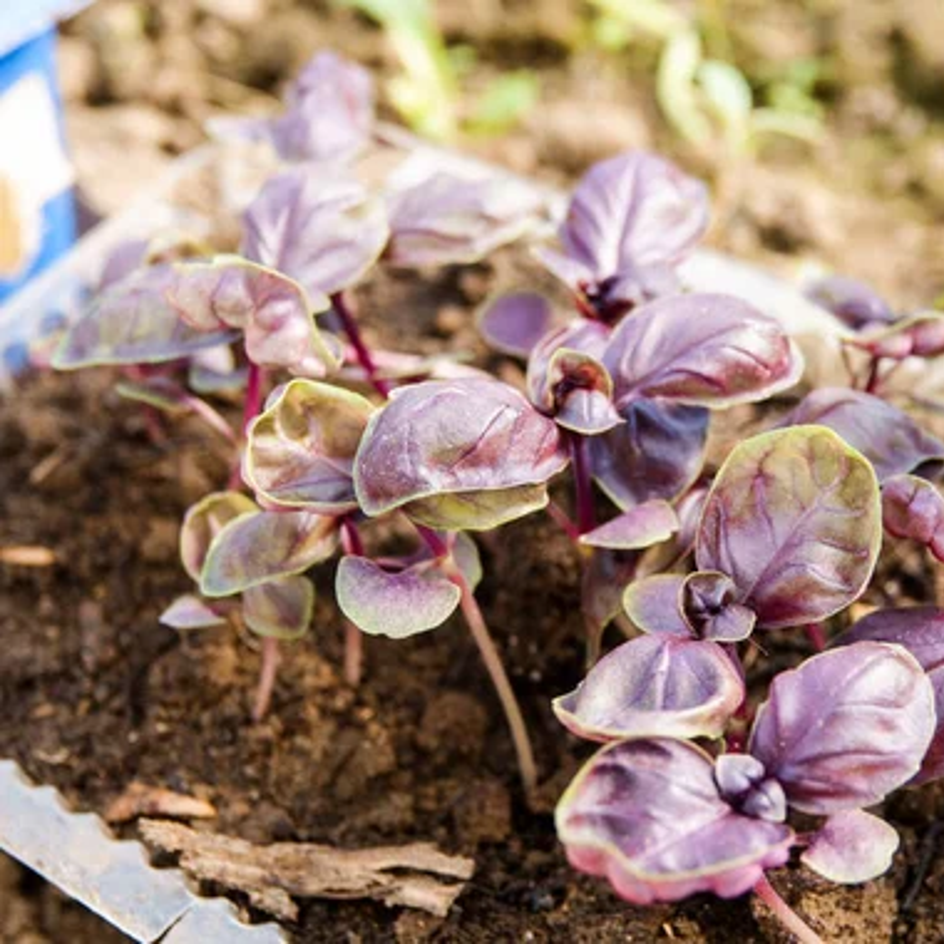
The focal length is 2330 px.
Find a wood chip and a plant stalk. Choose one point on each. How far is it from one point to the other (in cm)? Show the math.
Wood chip: pixel (314, 870), depth ≈ 35.2 cm
Plant stalk: pixel (490, 662), depth ≈ 35.5 cm
Gap in the image plane ≈ 4.1 cm
Depth gap = 35.5 - 35.2 = 0.3 cm
Total distance = √(gap in the image plane² + depth gap²) = √(4.1² + 0.3²) = 4.1 cm
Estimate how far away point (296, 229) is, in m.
0.359
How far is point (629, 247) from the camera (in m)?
0.369
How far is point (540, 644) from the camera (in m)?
0.386
